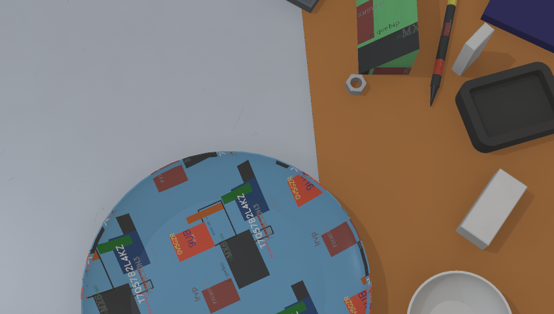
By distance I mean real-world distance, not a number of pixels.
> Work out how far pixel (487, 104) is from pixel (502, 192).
around 8.4 centimeters
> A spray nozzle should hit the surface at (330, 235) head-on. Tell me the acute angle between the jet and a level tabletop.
around 61 deg
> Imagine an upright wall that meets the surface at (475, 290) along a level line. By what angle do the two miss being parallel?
around 44 deg
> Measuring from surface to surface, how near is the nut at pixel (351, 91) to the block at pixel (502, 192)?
around 13.4 centimeters
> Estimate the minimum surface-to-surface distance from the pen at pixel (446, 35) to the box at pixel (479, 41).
around 0.7 centimeters
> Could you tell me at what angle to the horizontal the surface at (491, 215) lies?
around 0 deg
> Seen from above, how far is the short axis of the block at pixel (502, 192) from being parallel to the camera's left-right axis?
around 37 deg
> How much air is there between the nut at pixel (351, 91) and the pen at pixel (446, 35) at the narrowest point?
around 5.7 centimeters
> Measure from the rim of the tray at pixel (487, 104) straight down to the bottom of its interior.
around 1.2 centimeters
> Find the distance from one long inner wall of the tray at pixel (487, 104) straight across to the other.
around 4.7 centimeters
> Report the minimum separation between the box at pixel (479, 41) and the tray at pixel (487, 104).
around 1.2 centimeters
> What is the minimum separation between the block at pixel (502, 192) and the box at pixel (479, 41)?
around 9.4 centimeters
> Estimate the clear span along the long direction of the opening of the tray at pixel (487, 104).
around 6.8 centimeters
